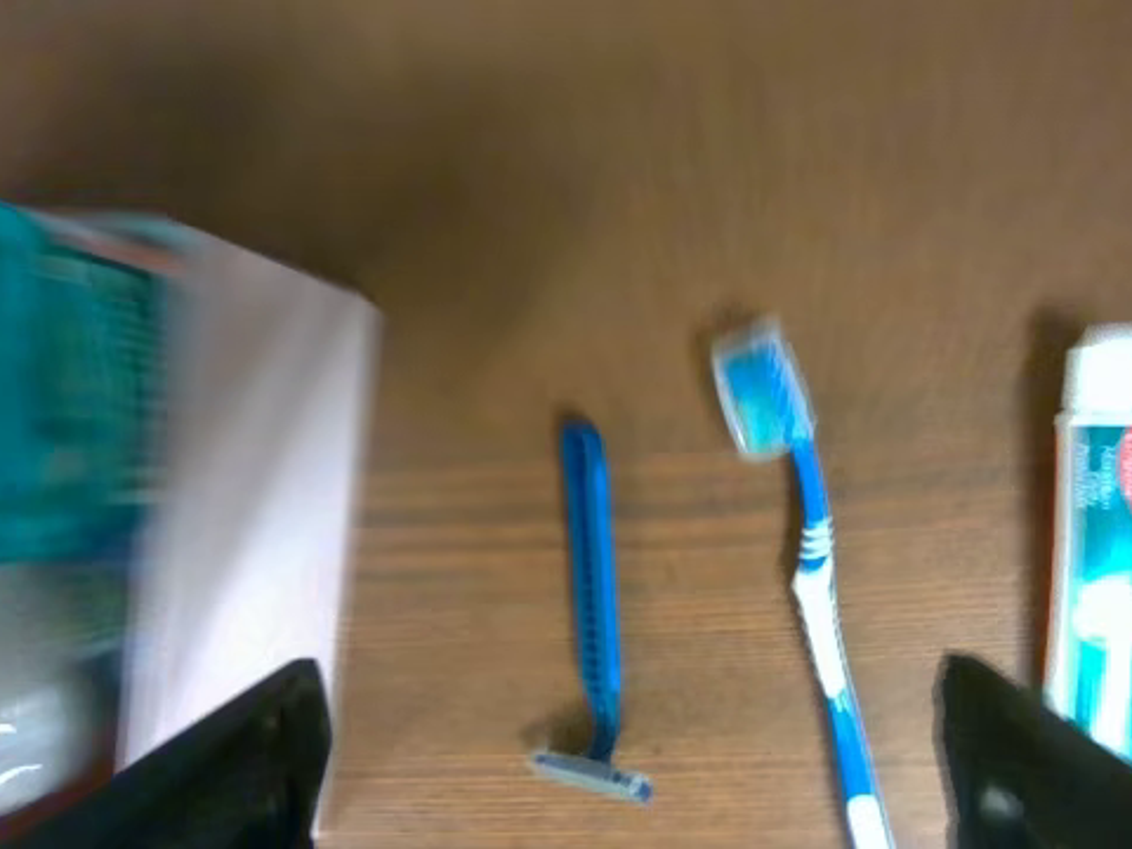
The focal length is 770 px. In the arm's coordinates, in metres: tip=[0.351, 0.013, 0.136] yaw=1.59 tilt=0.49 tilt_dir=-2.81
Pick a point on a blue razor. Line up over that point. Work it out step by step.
Blue razor: at (586, 769)
Going straight down, the gripper lands at: (692, 546)
Offset right in the picture ≈ -0.031 m
Offset up in the picture ≈ -0.068 m
Picture right, in the arm's axes = (cos(yaw), sin(yaw)) = (cos(1.59), sin(1.59)) = (-0.019, 1.000)
Picture up, in the arm's axes = (-sin(yaw), cos(yaw)) = (-1.000, -0.019)
Move = offset right × picture right + offset up × picture up = -0.031 × (-0.019, 1.000) + (-0.068) × (-1.000, -0.019) = (0.069, -0.030) m
Goal = tip + move = (0.351, 0.013) + (0.069, -0.030) = (0.420, -0.017) m
Length of the move = √(0.069² + (-0.030)²) = 0.075 m
Lined up before moving (within 0.02 m)? 0.075 ≥ 0.02, so no
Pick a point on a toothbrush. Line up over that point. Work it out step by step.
Toothbrush: at (765, 399)
Going straight down, the gripper lands at: (692, 546)
Offset right in the picture ≈ 0.023 m
Offset up in the picture ≈ 0.046 m
Picture right, in the arm's axes = (cos(yaw), sin(yaw)) = (cos(1.59), sin(1.59)) = (-0.019, 1.000)
Picture up, in the arm's axes = (-sin(yaw), cos(yaw)) = (-1.000, -0.019)
Move = offset right × picture right + offset up × picture up = 0.023 × (-0.019, 1.000) + 0.046 × (-1.000, -0.019) = (-0.046, 0.022) m
Goal = tip + move = (0.351, 0.013) + (-0.046, 0.022) = (0.305, 0.035) m
Length of the move = √((-0.046)² + 0.022²) = 0.051 m
Lined up before moving (within 0.02 m)? 0.051 ≥ 0.02, so no
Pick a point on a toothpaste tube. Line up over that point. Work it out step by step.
Toothpaste tube: at (1100, 649)
Going straight down, the gripper lands at: (692, 546)
Offset right in the picture ≈ 0.114 m
Offset up in the picture ≈ -0.023 m
Picture right, in the arm's axes = (cos(yaw), sin(yaw)) = (cos(1.59), sin(1.59)) = (-0.019, 1.000)
Picture up, in the arm's axes = (-sin(yaw), cos(yaw)) = (-1.000, -0.019)
Move = offset right × picture right + offset up × picture up = 0.114 × (-0.019, 1.000) + (-0.023) × (-1.000, -0.019) = (0.021, 0.114) m
Goal = tip + move = (0.351, 0.013) + (0.021, 0.114) = (0.372, 0.127) m
Length of the move = √(0.021² + 0.114²) = 0.116 m
Lined up before moving (within 0.02 m)? 0.116 ≥ 0.02, so no
